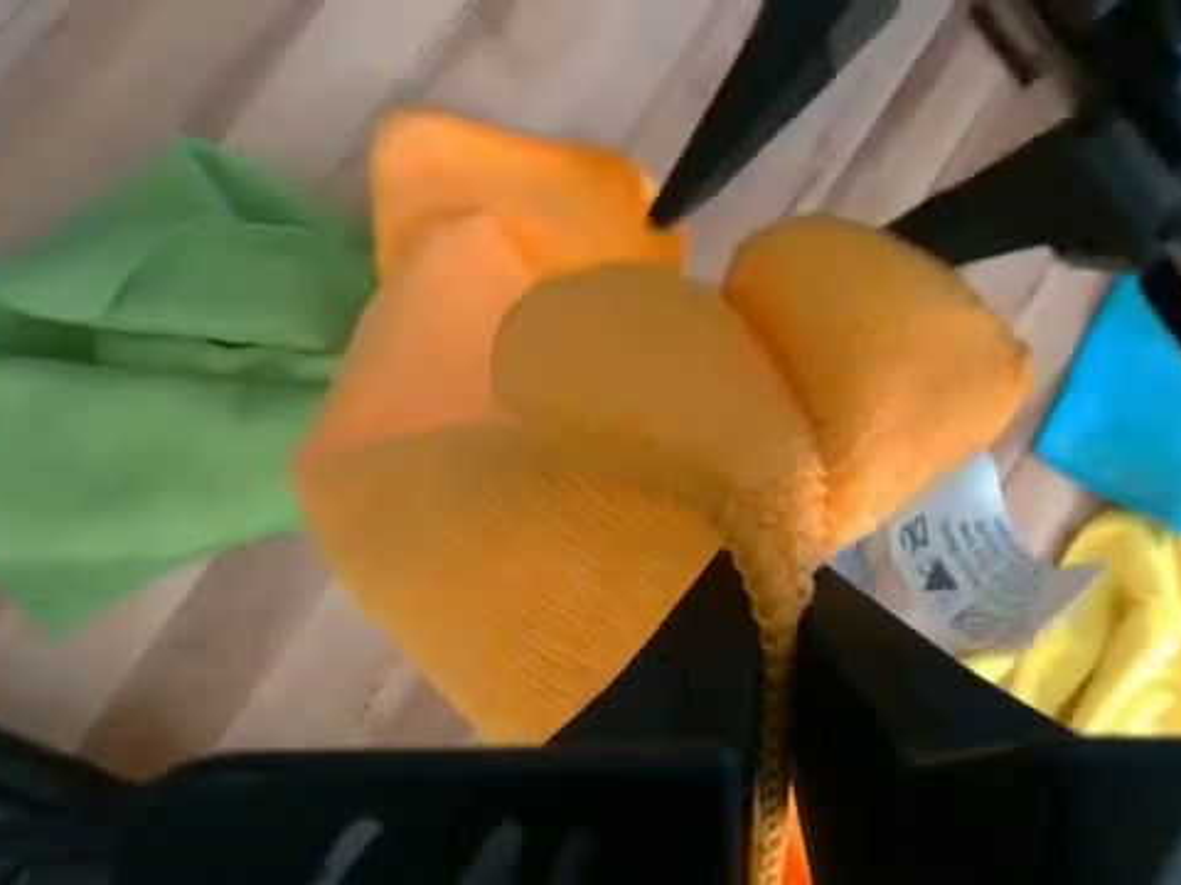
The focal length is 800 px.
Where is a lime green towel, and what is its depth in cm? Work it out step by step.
Position in the image: (114, 360)
Endpoints: (64, 226), (235, 542)
Span in pixels = sqrt((235 - 64)^2 + (542 - 226)^2) = 359 px
True span: about 13.3 cm
Depth = focal length * true span / span in pixels = 800 * 13.3 / 359 = 29.6 cm
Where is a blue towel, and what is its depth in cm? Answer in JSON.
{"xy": [1167, 446], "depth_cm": 44.9}
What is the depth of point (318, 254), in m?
0.320
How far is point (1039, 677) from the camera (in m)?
0.444
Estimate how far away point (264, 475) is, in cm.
30.2
